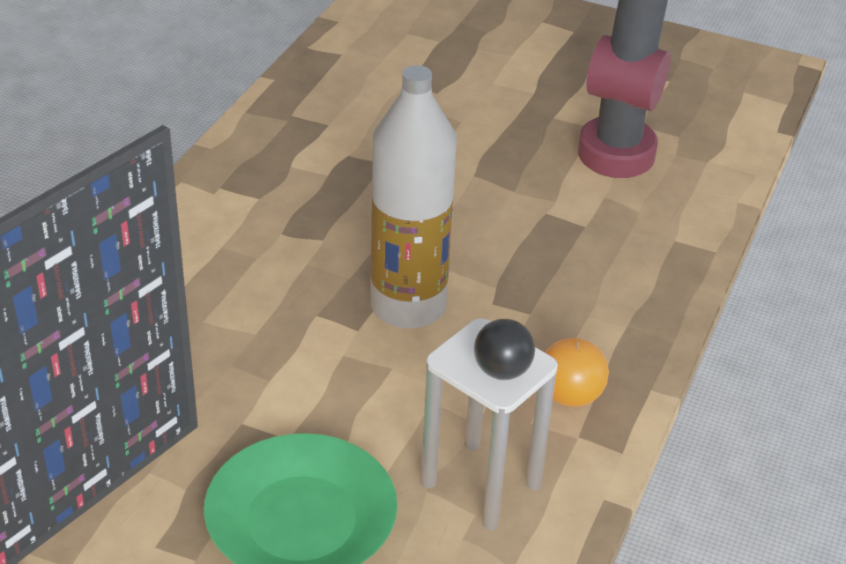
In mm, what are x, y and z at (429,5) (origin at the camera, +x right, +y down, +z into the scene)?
(10, -414, 2203)

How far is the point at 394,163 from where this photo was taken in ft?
4.982

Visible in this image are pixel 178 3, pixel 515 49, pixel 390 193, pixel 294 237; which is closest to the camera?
pixel 390 193

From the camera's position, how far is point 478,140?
6.377ft

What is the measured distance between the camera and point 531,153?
1925 mm

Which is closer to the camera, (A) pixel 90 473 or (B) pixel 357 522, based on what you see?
(A) pixel 90 473

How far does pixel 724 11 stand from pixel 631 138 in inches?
67.28

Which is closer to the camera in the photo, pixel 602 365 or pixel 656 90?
pixel 602 365

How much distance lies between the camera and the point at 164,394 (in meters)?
1.312

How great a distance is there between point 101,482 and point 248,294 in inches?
17.27

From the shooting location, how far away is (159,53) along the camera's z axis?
3237mm

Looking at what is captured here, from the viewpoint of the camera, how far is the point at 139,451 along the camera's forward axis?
1322mm

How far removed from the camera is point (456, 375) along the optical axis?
4.471 ft

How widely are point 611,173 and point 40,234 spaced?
3.127 feet

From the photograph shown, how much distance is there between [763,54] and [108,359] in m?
1.243

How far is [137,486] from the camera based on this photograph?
1.472 metres

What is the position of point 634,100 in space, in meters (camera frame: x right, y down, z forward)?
(0.261, -0.224, 1.820)
